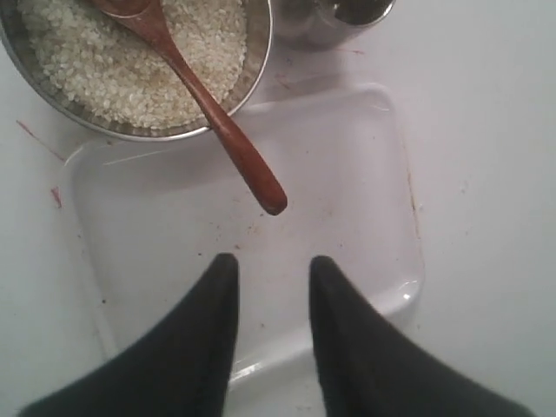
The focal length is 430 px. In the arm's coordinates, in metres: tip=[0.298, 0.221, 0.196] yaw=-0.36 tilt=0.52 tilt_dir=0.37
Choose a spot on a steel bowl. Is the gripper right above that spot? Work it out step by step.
Steel bowl: at (254, 73)
Spot straight below the gripper: (160, 226)
Gap right in the image ~ 0.043 m
Gap up in the image ~ 0.098 m
Image right, in the arm's axes = (cos(yaw), sin(yaw)) = (cos(-0.36), sin(-0.36)) = (0.936, -0.352)
Image up, in the arm's axes = (-sin(yaw), cos(yaw)) = (0.352, 0.936)
Move = gap right * image right + gap up * image up = 0.043 * (0.936, -0.352) + 0.098 * (0.352, 0.936) = (0.075, 0.077) m
Target = tip + move = (0.298, 0.221) + (0.075, 0.077) = (0.373, 0.298) m
Distance to move = sqrt(0.075**2 + 0.077**2) = 0.107 m
Lined up (within 0.02 m)? 0.107 >= 0.02, so no
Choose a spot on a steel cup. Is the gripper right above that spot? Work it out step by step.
Steel cup: at (313, 29)
Spot straight below the gripper: (160, 226)
Gap right in the image ~ 0.089 m
Gap up in the image ~ 0.135 m
Image right, in the arm's axes = (cos(yaw), sin(yaw)) = (cos(-0.36), sin(-0.36)) = (0.936, -0.352)
Image up, in the arm's axes = (-sin(yaw), cos(yaw)) = (0.352, 0.936)
Move = gap right * image right + gap up * image up = 0.089 * (0.936, -0.352) + 0.135 * (0.352, 0.936) = (0.131, 0.095) m
Target = tip + move = (0.298, 0.221) + (0.131, 0.095) = (0.429, 0.316) m
Distance to move = sqrt(0.131**2 + 0.095**2) = 0.162 m
Lined up (within 0.02 m)? 0.162 >= 0.02, so no
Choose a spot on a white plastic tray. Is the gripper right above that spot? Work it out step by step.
White plastic tray: at (356, 218)
Spot straight below the gripper: (160, 226)
Gap right in the image ~ 0.166 m
Gap up in the image ~ 0.003 m
Image right, in the arm's axes = (cos(yaw), sin(yaw)) = (cos(-0.36), sin(-0.36)) = (0.936, -0.352)
Image up, in the arm's axes = (-sin(yaw), cos(yaw)) = (0.352, 0.936)
Move = gap right * image right + gap up * image up = 0.166 * (0.936, -0.352) + 0.003 * (0.352, 0.936) = (0.156, -0.056) m
Target = tip + move = (0.298, 0.221) + (0.156, -0.056) = (0.454, 0.165) m
Distance to move = sqrt(0.156**2 + (-0.056)**2) = 0.166 m
Lined up (within 0.02 m)? 0.166 >= 0.02, so no
